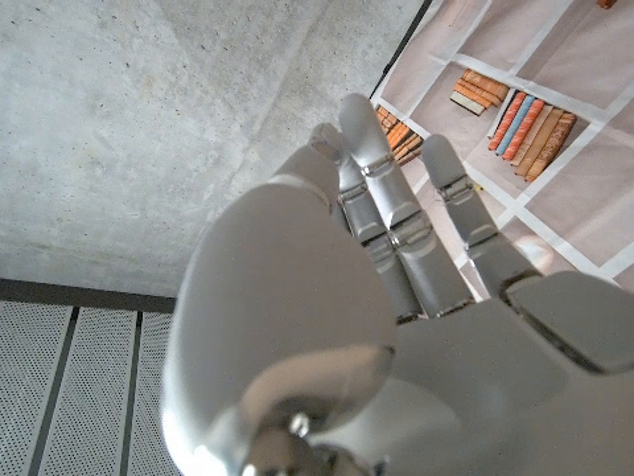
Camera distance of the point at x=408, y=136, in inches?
27.3in
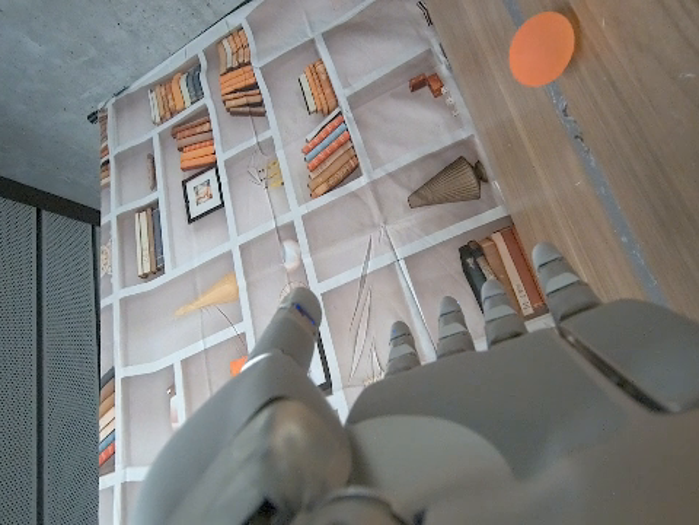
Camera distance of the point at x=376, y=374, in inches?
19.1in
